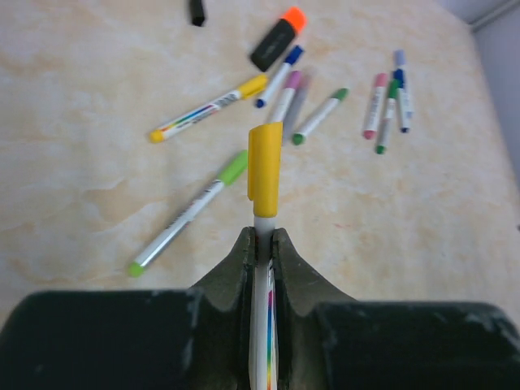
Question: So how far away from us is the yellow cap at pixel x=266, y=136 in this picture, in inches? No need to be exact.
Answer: 5

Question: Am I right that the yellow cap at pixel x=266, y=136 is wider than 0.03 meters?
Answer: No

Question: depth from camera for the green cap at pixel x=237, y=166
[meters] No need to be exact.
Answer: 0.28

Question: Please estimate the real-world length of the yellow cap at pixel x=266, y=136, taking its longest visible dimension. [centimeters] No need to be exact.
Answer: 4

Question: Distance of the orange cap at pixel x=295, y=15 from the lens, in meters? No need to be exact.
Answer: 0.37

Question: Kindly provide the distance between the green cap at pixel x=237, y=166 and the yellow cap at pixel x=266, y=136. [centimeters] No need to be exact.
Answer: 15

